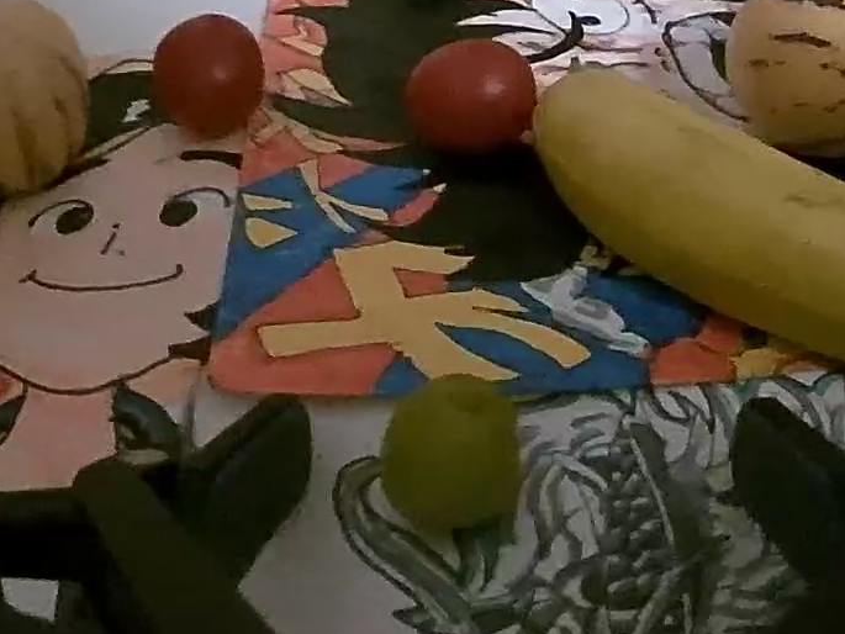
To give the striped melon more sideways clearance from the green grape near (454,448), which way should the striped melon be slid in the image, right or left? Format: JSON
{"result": "right"}

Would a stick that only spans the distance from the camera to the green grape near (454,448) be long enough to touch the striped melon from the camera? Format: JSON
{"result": "no"}

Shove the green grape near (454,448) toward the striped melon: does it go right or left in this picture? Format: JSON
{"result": "right"}

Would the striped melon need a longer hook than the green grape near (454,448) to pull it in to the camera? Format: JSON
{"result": "yes"}

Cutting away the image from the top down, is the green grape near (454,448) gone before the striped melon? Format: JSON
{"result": "no"}

